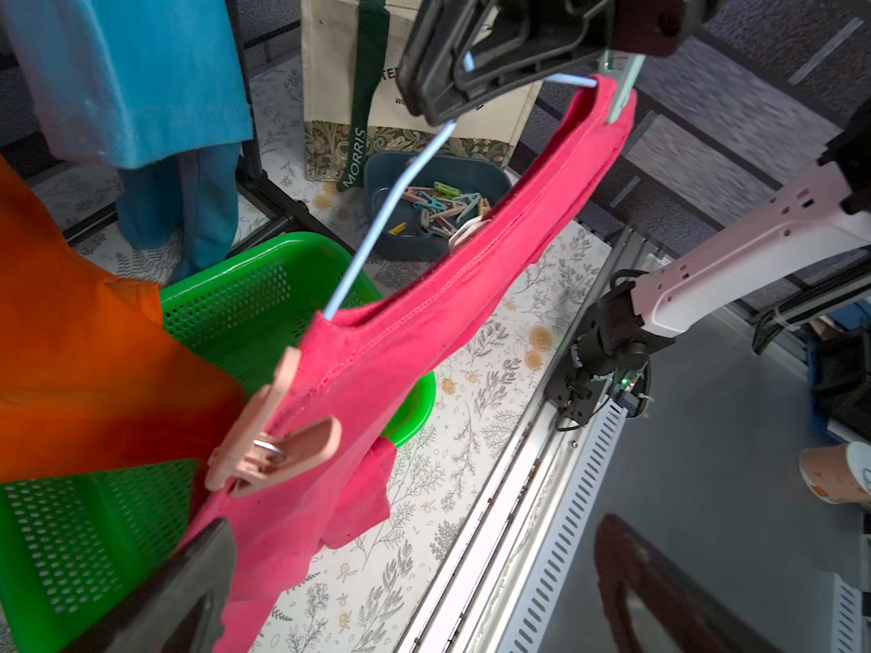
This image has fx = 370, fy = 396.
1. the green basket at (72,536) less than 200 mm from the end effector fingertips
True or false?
false
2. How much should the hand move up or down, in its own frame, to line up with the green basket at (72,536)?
down: 215 mm
